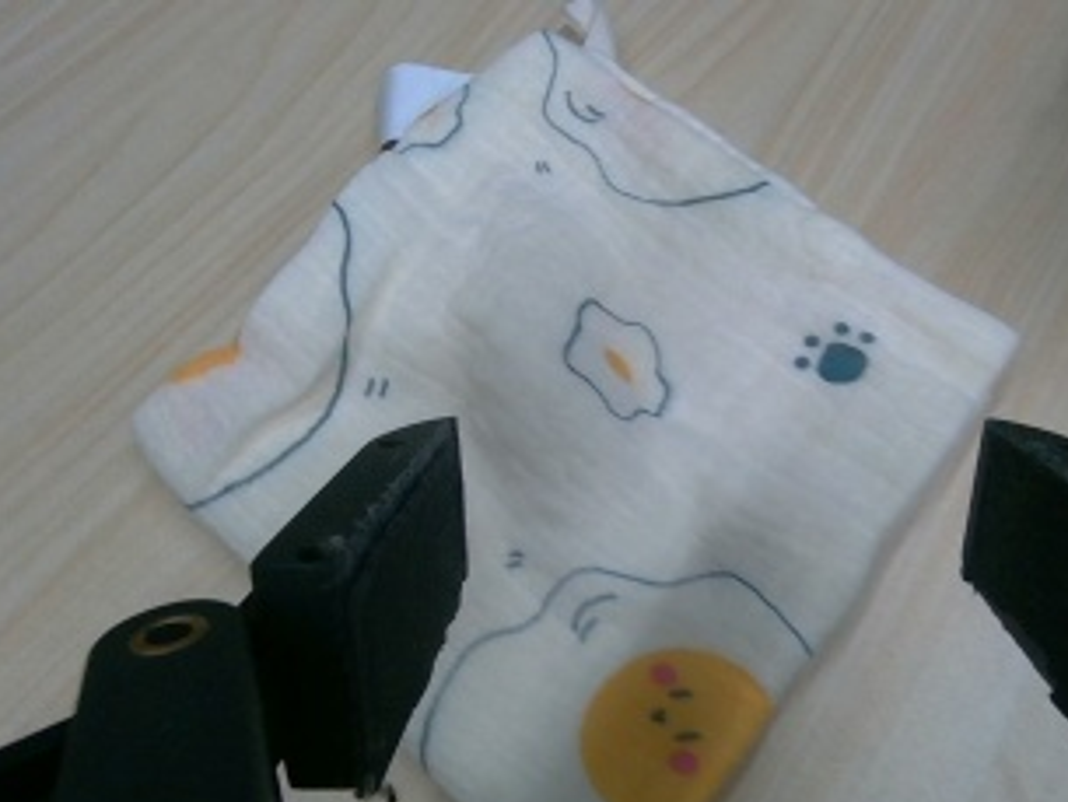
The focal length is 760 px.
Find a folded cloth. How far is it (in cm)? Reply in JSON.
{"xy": [611, 471], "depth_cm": 15.5}
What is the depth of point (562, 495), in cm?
15.4
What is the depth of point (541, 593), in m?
0.15
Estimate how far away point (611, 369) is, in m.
0.16
